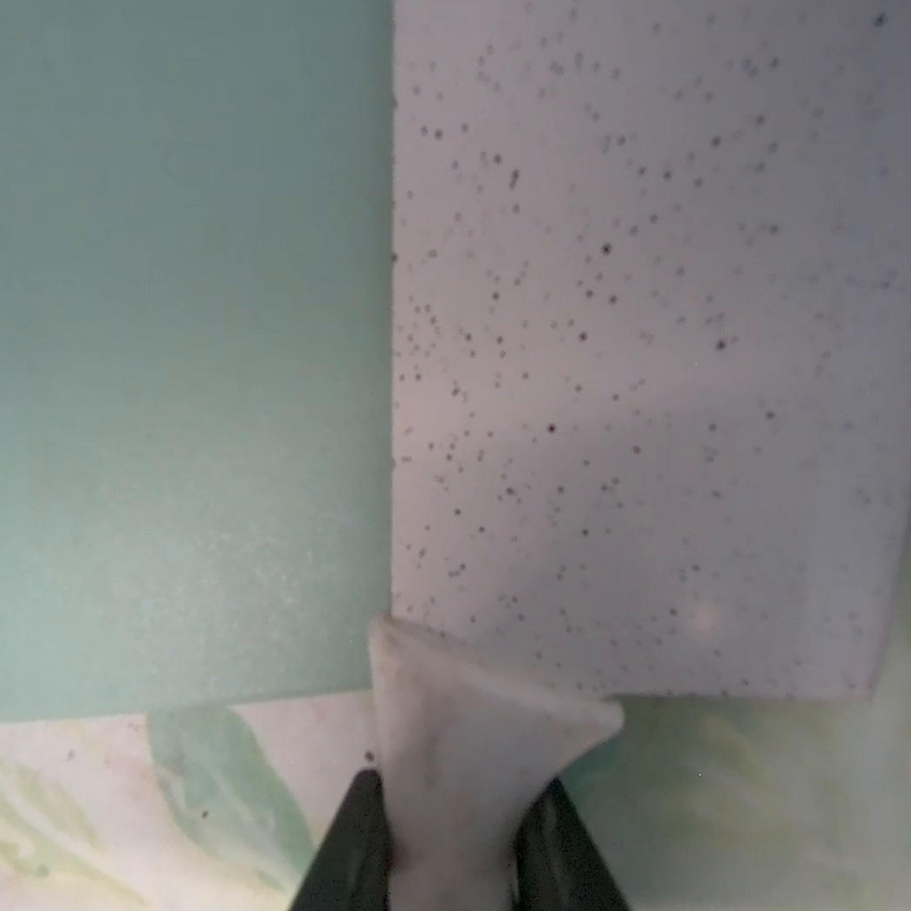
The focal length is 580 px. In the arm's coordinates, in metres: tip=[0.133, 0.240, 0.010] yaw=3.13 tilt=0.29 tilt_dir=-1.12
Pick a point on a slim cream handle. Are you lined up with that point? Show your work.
Slim cream handle: at (448, 769)
Where the gripper would land: (440, 785)
Offset right in the picture ~ 0.003 m
Offset up in the picture ~ 0.012 m
Picture right, in the arm's axes = (cos(yaw), sin(yaw)) = (cos(3.13), sin(3.13)) = (-1.000, 0.012)
Picture up, in the arm's axes = (-sin(yaw), cos(yaw)) = (-0.012, -1.000)
Move = offset right * picture right + offset up * picture up = 0.003 * (-1.000, 0.012) + 0.012 * (-0.012, -1.000) = (-0.003, -0.012) m
Goal = tip + move = (0.133, 0.240) + (-0.003, -0.012) = (0.130, 0.228) m
Length of the move = sqrt((-0.003)**2 + (-0.012)**2) = 0.012 m
Lined up (within 0.02 m)? 0.012 < 0.02, so yes
